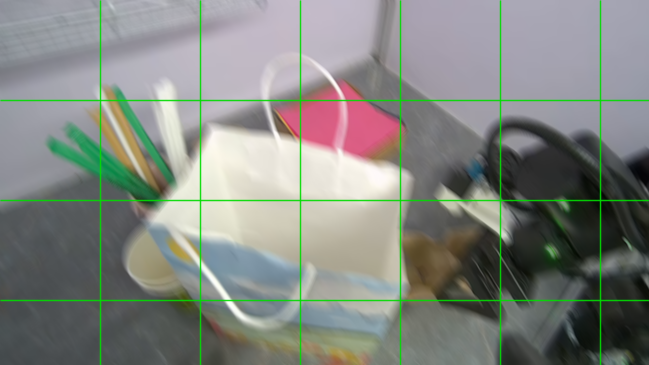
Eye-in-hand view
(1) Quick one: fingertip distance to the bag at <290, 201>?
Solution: Distance is 28.1 cm.
